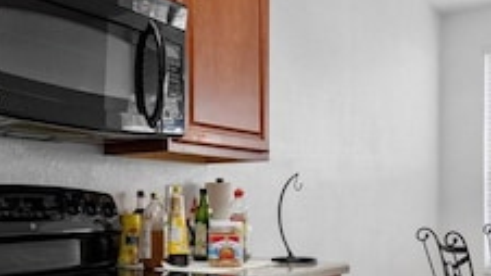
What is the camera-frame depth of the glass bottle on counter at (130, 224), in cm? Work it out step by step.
Opposite edges: (136, 191), (132, 266)
Real span across the line of sight ≈ 25.9 cm
Apparent span = sqrt((136 - 132)^2 + (266 - 191)^2) = 75 px
Focal length ≈ 660 px
Depth = focal length * real span / apparent span = 660 * 25.9 / 75 = 227.9 cm
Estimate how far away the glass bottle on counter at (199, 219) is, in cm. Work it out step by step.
Opposite edges: (202, 187), (197, 260)
Real span across the line of sight ≈ 28.8 cm
Apparent span = sqrt((202 - 197)^2 + (260 - 187)^2) = 73 px
Depth = focal length * real span / apparent span = 660 * 28.8 / 73 = 260.4 cm
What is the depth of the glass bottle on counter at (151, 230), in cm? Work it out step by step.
Opposite edges: (155, 191), (151, 269)
Real span across the line of sight ≈ 27.3 cm
Apparent span = sqrt((155 - 151)^2 + (269 - 191)^2) = 78 px
Depth = focal length * real span / apparent span = 660 * 27.3 / 78 = 231.0 cm
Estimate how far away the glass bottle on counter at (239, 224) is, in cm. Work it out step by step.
Opposite edges: (236, 186), (244, 261)
Real span across the line of sight ≈ 29.3 cm
Apparent span = sqrt((244 - 236)^2 + (261 - 186)^2) = 75 px
Depth = focal length * real span / apparent span = 660 * 29.3 / 75 = 257.8 cm
